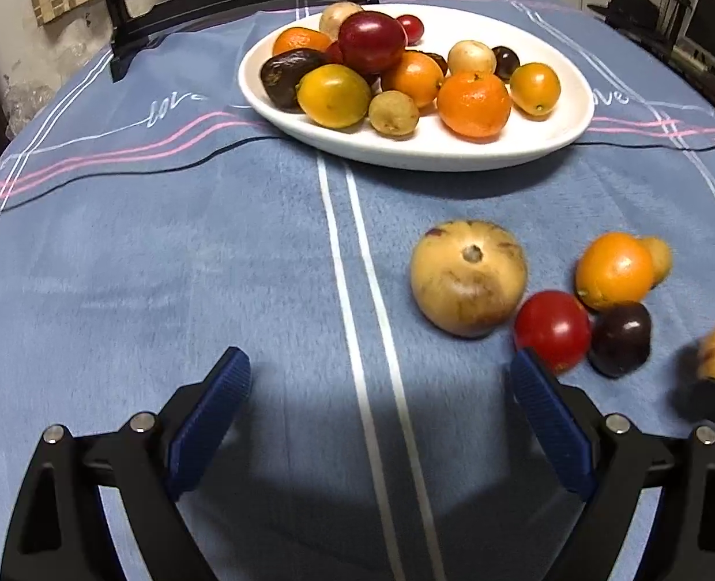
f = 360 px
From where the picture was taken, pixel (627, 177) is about 18 centimeters away.
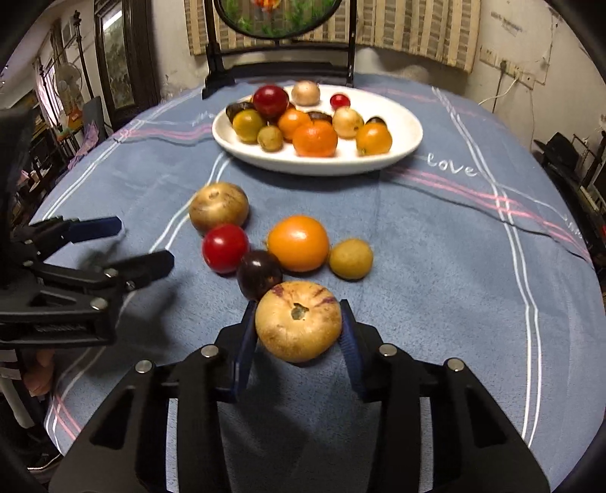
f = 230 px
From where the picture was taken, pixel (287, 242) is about 13 centimeters away.
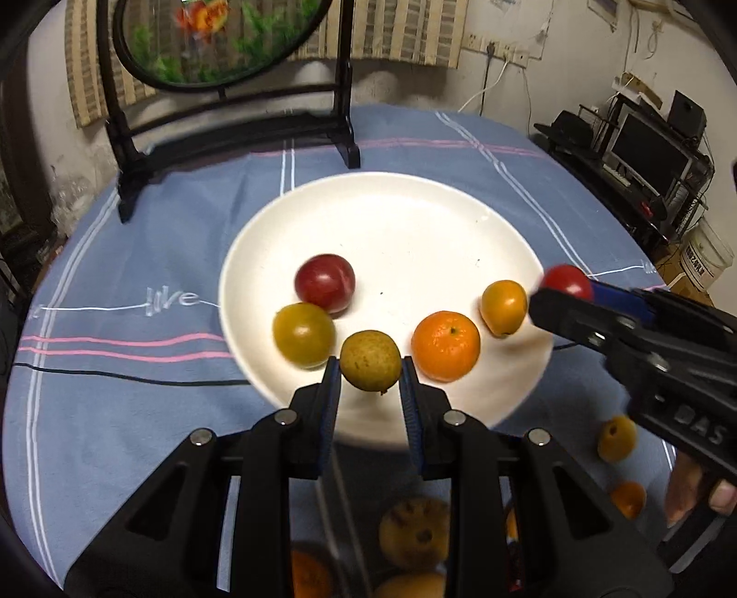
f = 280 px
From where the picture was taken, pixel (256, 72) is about 27 centimeters away.
